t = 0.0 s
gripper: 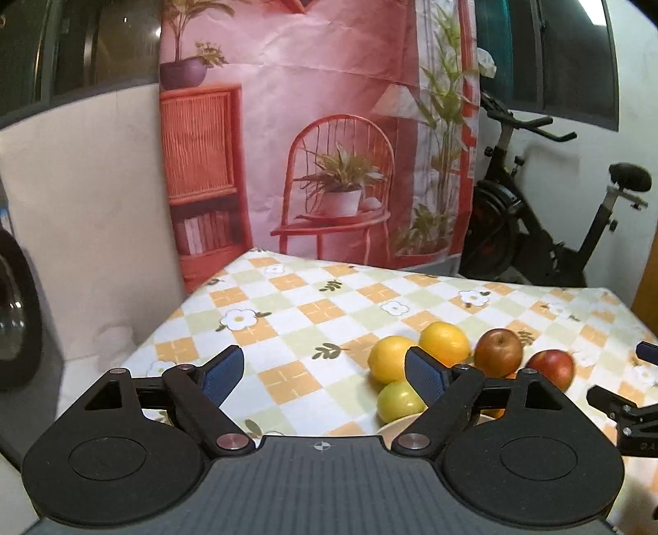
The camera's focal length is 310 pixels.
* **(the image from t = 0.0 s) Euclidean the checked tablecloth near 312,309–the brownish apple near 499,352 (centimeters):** 27.8
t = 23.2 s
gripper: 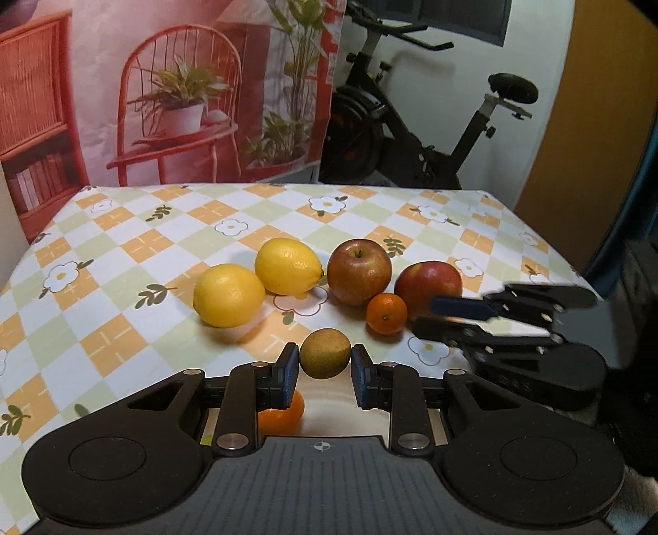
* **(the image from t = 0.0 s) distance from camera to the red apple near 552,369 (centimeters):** 25.9
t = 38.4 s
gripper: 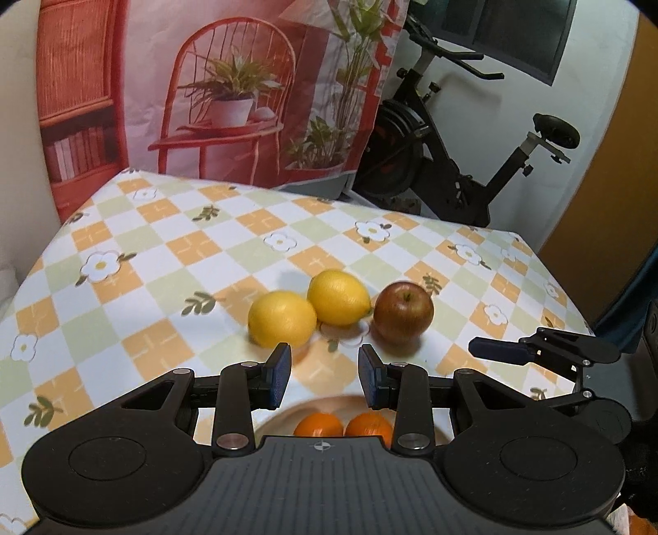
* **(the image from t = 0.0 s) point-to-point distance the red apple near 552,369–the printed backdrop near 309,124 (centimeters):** 82.8
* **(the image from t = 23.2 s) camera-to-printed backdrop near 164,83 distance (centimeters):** 61.4
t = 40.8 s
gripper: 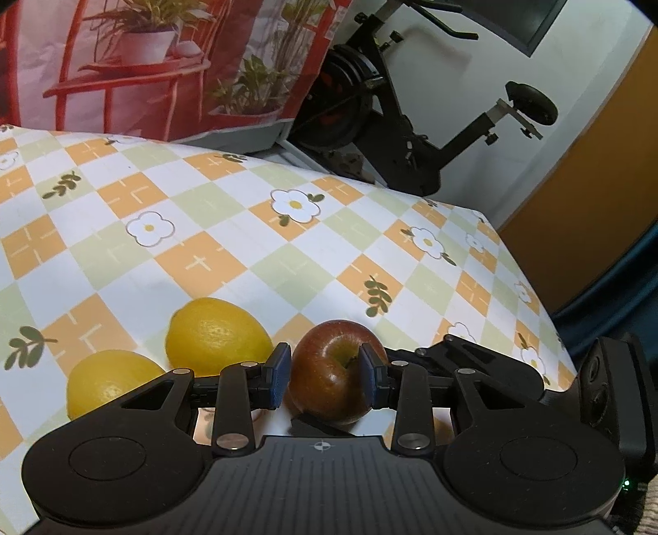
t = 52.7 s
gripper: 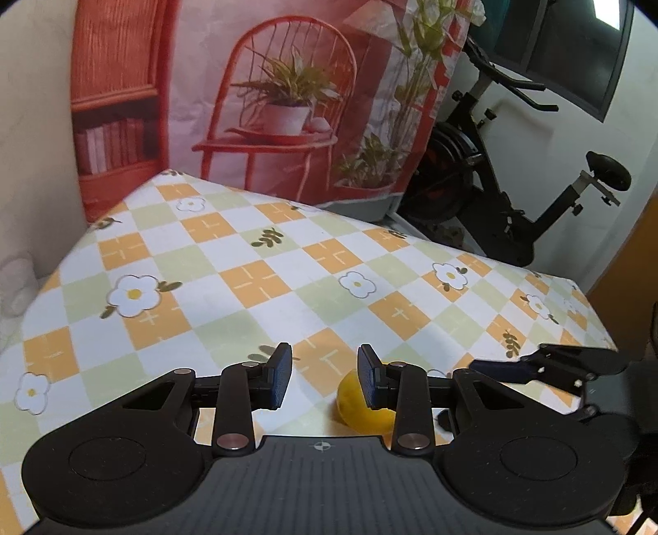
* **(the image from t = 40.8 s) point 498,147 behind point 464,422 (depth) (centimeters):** 101.2
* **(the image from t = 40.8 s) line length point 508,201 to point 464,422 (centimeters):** 141.6
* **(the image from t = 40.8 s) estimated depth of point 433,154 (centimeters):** 100.7
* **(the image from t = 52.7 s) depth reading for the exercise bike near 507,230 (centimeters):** 105.3
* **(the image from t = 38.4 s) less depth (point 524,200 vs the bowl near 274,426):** bowl near 274,426
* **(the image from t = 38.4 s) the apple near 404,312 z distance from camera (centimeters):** 28.7
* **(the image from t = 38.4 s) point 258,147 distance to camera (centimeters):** 91.7
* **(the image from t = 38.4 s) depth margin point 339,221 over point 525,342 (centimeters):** 26.6
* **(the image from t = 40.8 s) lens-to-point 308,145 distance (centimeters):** 128.8
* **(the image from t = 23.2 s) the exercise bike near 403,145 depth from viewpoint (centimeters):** 120.7
